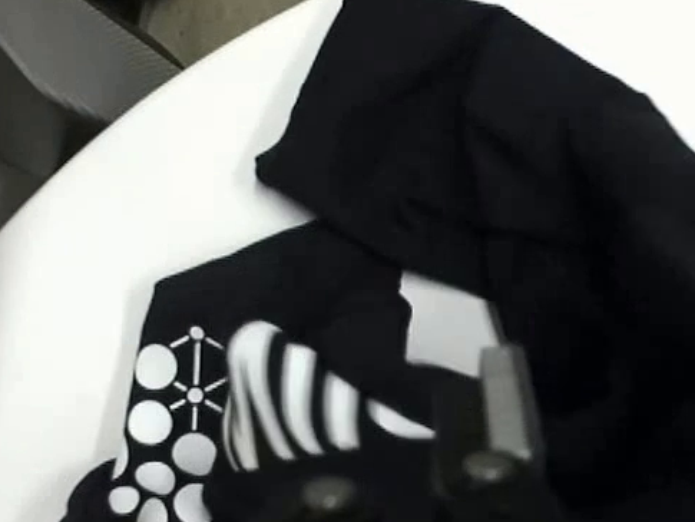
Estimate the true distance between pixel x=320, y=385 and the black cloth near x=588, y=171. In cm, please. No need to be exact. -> Approx. 15 centimeters
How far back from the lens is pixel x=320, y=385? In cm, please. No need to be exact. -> Approx. 48 centimeters
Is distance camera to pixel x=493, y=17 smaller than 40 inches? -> Yes
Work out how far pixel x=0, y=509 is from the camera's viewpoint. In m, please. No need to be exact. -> Approx. 0.50 meters
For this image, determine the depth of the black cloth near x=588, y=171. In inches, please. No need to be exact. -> Approx. 18 inches
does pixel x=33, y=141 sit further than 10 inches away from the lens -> Yes
